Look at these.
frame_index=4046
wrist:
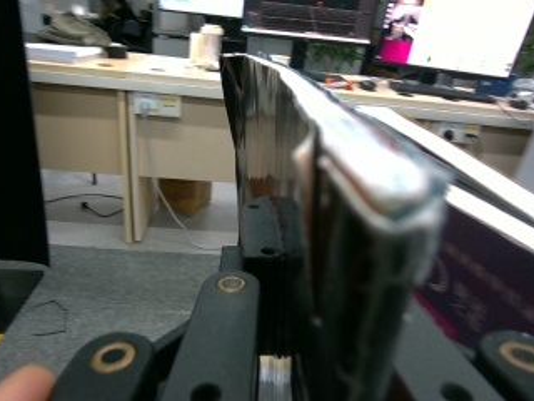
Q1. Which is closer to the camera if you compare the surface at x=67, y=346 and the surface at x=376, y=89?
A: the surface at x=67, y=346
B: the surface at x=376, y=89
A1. A: the surface at x=67, y=346

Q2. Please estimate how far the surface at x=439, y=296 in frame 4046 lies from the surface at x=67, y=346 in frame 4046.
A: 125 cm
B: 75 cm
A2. A: 125 cm

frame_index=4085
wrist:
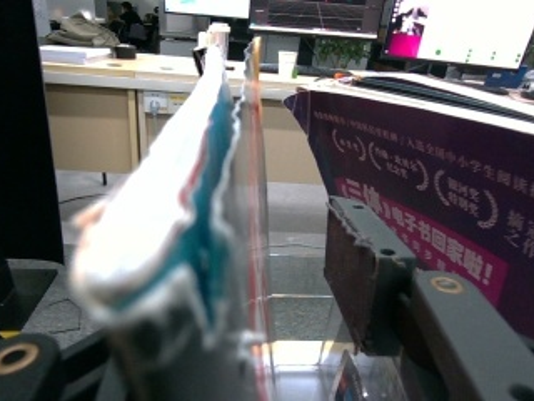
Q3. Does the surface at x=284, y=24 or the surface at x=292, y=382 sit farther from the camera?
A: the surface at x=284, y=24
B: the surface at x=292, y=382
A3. A: the surface at x=284, y=24

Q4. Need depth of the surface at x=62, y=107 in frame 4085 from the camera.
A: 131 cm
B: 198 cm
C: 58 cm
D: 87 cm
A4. A: 131 cm

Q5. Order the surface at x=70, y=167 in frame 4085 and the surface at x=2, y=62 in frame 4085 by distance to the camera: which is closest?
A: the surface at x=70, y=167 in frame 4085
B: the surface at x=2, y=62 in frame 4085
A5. B: the surface at x=2, y=62 in frame 4085

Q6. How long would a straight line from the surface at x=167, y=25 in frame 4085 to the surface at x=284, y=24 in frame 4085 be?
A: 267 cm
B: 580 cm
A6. A: 267 cm

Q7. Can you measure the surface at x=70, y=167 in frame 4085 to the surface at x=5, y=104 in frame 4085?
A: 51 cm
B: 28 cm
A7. A: 51 cm

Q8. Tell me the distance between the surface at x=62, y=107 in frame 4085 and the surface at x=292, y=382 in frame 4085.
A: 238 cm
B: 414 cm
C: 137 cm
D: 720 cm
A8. C: 137 cm

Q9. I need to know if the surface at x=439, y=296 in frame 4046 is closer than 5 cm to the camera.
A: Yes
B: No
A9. B: No

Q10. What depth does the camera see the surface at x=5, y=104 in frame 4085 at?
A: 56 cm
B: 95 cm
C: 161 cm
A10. B: 95 cm

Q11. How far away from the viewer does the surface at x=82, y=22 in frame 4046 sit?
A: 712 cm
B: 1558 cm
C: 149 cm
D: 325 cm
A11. C: 149 cm

